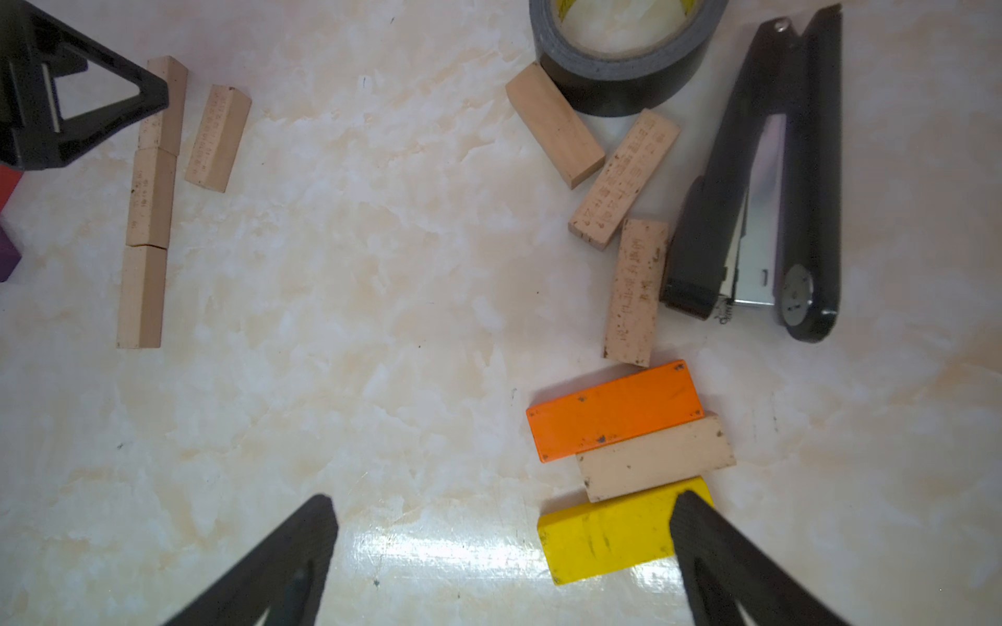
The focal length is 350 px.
Were the black stapler exchanged with an item placed at the very middle of the picture, in which direction, left or right, would the item be carried?
right

Does `assert z(the black stapler) >= z(the column)` pass, with z the distance along the camera's optical axis?
no

If the yellow block seen at [601, 533] were moved slightly leftward in the frame, would it get farther from the column in the image?
no

To get the black stapler sliding toward the column, which side of it do I hit, left or right, camera view?
right

Looking at this photo's reflection in a mirror, which side of the picture is the pale block seen at [656, 458] on, right or left?
left

If a second camera were placed far out along the first camera's view direction, facing back at it, which object would it see as more distant, the column or the yellow block seen at [601, 533]?
the yellow block

